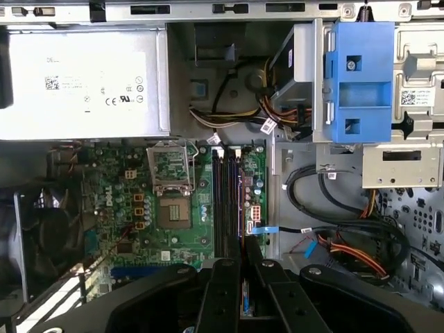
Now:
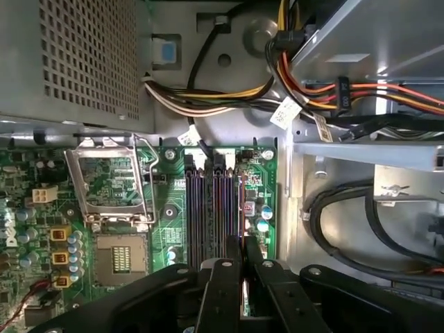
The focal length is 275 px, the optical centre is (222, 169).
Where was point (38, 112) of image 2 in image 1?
[175, 134]
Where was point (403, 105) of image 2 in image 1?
hidden
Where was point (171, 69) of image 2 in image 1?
[202, 100]
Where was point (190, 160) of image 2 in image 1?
[215, 153]
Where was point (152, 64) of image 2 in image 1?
[191, 97]
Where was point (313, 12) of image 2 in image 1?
[277, 81]
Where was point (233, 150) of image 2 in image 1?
[239, 146]
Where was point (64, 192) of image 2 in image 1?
[140, 173]
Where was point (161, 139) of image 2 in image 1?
[196, 141]
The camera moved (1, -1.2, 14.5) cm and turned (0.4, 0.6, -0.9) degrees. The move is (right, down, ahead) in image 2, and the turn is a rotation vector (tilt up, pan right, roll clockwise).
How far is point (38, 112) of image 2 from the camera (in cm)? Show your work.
Match in image 1: (175, 134)
Lens distortion: small
With the camera's turn undone = (175, 134) rotated by (-0.4, -0.6, 0.9) degrees = (173, 135)
Parallax in x = 173 − 38 = 135 px
Pixels from centre = 173 − 222 = -49 px
Depth = (focal length × move right − pixels from centre × move ahead) / parallax = (275 × 1 − (-49) × 14.5) / 135 = (275 − (-710.5)) / 135 = 985.5 / 135 = 7.3 cm
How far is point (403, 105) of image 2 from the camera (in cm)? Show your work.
Match in image 1: hidden, so can't triangulate
Depth by eye ≈ 19.9 cm
